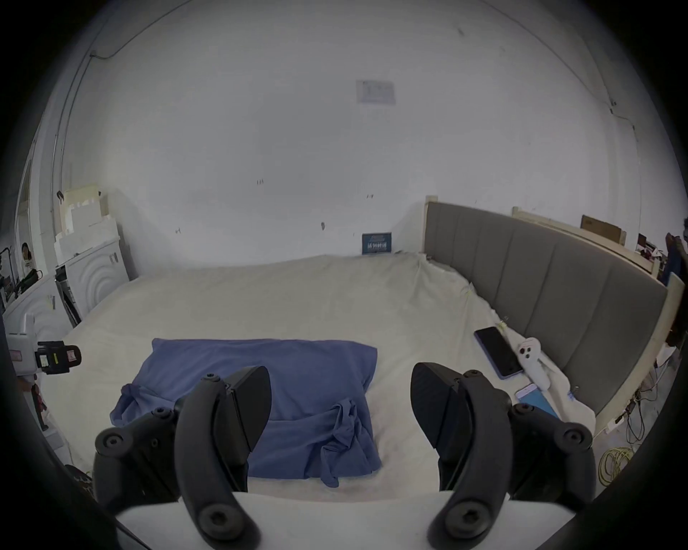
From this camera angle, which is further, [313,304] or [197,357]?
[313,304]

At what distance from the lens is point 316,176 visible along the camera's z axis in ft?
3.33

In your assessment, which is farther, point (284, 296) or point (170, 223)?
point (170, 223)

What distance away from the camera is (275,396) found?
340 millimetres

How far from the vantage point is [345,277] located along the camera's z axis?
850mm

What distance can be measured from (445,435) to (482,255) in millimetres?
693

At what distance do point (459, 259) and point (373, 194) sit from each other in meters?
0.59

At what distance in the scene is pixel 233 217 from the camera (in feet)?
3.45

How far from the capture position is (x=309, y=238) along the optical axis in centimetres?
114.1

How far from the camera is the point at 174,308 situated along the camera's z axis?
0.63m

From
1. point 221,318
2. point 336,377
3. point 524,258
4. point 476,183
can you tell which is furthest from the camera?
point 476,183

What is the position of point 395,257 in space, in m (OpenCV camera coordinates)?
(0.274, -0.097, 1.059)

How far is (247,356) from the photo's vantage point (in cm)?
43.0

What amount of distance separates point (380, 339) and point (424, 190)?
0.96 metres

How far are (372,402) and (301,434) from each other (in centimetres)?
14.4

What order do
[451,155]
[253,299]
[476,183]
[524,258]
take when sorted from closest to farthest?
[524,258] → [253,299] → [451,155] → [476,183]

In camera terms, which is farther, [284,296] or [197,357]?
[284,296]

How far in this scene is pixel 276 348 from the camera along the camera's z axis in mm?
446

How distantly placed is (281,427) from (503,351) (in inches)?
20.44

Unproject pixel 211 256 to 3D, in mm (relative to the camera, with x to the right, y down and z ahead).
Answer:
(-847, -121, 1121)

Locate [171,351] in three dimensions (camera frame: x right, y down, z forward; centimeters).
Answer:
(-49.0, 21.5, 41.3)

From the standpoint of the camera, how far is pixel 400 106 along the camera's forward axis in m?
0.87

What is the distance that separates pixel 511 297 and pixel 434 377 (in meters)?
0.57
